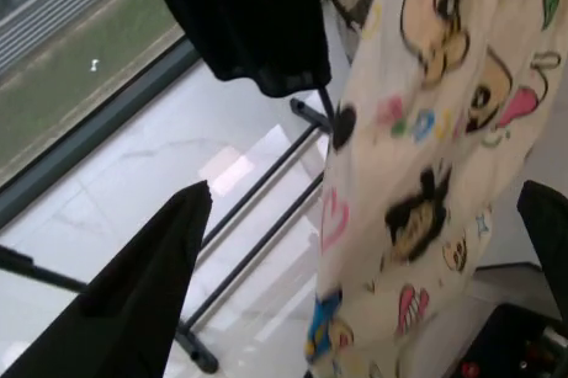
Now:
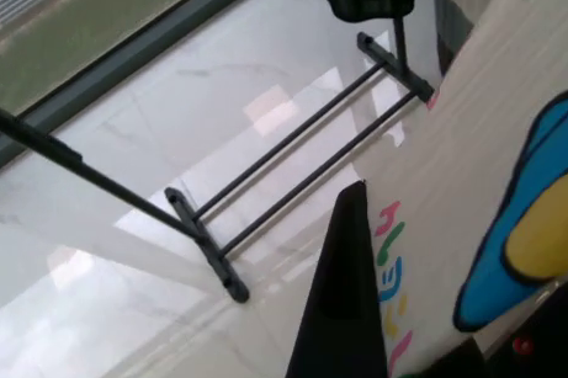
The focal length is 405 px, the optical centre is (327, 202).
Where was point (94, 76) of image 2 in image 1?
[40, 170]
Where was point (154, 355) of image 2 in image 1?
out of view
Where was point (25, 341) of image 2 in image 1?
out of view
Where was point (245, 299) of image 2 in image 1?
[215, 370]
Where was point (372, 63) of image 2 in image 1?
[308, 123]
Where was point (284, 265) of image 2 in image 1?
[251, 328]
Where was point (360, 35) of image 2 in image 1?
[292, 100]
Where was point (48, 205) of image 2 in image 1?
[2, 305]
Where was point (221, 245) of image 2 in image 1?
[185, 319]
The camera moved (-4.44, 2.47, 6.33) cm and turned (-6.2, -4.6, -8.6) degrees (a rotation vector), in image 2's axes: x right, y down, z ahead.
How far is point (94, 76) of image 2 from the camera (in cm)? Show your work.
Match in image 1: (40, 170)
Lens distortion: small
Corrected for the turn = (40, 170) rotated by (6.2, 4.6, 8.6) degrees = (92, 89)
Shift in y = 89 - 76 = 13 px
Pixels from centre = 89 - 202 = -113 px
Depth = (focal length * move down - pixels from centre * move ahead) / shift = (405 * 2.47 - (-113) * 6.33) / 13 = (1000.35 - (-715.29)) / 13 = 1715.64 / 13 = 132.0 cm
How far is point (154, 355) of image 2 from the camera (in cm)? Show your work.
Match in image 1: out of view, so can't triangulate
Depth by eye: about 100.4 cm
